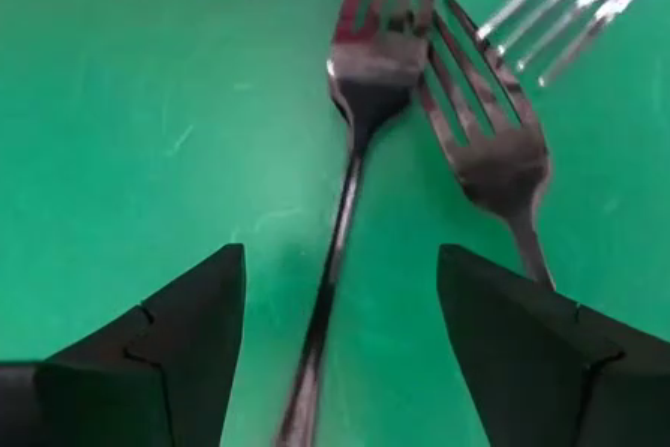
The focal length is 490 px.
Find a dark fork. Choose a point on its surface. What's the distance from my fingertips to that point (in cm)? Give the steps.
Where the fingertips would meet: pixel (342, 266), depth ≈ 11.0 cm
Dark fork: pixel (499, 164), depth ≈ 13.0 cm
Ahead = object depth - fingertip depth = 13.0 - 11.0 = 2.0 cm
Right of the fingertips ≈ 4.4 cm
Down from the fingertips ≈ -2.4 cm
Straight-line distance = √(ahead² + right² + down²) = √(2.0² + 4.4² + (-2.4)²) = 5.4 cm
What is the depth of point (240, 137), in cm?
15.1
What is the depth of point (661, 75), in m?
0.14
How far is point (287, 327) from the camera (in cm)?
14.4
